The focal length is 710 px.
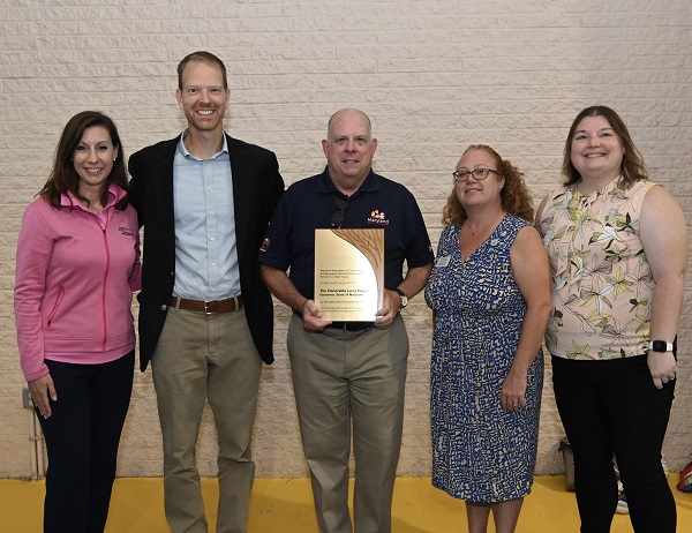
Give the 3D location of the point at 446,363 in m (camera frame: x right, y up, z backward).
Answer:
(0.36, -0.35, -2.56)

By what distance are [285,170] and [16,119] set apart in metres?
1.42

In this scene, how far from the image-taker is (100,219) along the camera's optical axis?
2.46 metres

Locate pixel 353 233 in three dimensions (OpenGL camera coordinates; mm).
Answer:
(27, 117, -2537)

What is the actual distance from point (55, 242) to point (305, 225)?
0.87 metres

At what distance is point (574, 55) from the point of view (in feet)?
12.0

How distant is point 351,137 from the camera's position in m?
2.57

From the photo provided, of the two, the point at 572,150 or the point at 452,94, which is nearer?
the point at 572,150

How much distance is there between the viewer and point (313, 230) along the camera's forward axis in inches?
104

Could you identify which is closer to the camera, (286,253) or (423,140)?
(286,253)

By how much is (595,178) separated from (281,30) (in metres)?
1.94

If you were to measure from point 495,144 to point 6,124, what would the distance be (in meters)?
2.56

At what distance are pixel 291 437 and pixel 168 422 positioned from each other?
4.33 ft

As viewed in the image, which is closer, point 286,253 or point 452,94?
point 286,253

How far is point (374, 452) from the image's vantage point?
2.73m

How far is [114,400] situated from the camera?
2.51 metres

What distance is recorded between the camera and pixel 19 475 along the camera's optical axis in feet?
12.8

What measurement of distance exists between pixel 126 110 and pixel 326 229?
171 cm

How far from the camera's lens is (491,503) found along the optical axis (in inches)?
103

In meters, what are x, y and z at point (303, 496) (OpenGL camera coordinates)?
(-0.22, -1.20, -3.71)

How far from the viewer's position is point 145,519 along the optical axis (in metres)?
3.42
